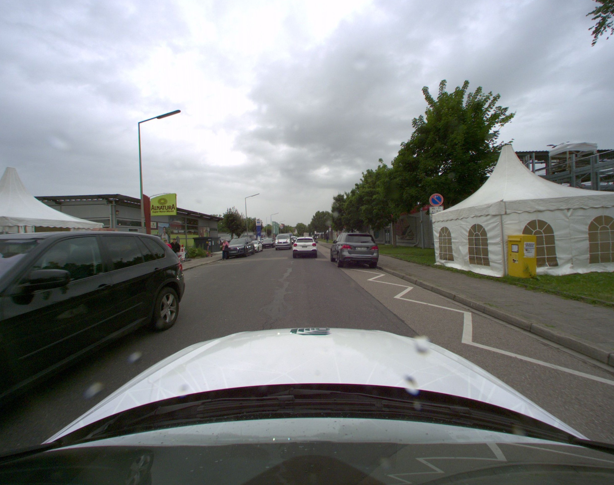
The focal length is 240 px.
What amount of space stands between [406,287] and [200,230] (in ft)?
105

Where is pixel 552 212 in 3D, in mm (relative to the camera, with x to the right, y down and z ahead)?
(7451, -901, 7373)

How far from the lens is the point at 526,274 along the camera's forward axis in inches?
269

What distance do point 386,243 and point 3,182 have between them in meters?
33.0

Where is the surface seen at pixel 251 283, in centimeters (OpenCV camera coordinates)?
(-186, 134, 822)

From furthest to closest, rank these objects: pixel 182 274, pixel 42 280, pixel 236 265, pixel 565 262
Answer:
pixel 236 265, pixel 565 262, pixel 182 274, pixel 42 280

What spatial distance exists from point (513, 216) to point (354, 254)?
590 centimetres

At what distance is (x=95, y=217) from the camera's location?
18.3 metres

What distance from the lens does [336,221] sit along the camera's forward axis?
42.5m

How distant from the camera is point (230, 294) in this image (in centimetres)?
657

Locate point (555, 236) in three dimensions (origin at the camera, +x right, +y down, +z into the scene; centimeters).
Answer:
(755, -19, 739)

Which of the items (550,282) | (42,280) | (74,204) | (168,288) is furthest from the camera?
(74,204)

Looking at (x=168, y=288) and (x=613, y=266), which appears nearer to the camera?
(x=168, y=288)

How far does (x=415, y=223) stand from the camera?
23.9 m

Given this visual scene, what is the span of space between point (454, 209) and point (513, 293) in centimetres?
452

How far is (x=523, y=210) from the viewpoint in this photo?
7.36 metres

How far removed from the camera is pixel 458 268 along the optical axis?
9556 mm

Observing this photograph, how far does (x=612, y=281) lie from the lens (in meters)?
6.02

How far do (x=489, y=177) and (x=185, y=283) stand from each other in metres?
11.0

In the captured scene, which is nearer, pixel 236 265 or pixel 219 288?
pixel 219 288

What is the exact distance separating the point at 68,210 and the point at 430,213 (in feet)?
81.6

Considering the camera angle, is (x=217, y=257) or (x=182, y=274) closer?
(x=182, y=274)

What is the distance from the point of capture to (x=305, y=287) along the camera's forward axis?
24.0ft
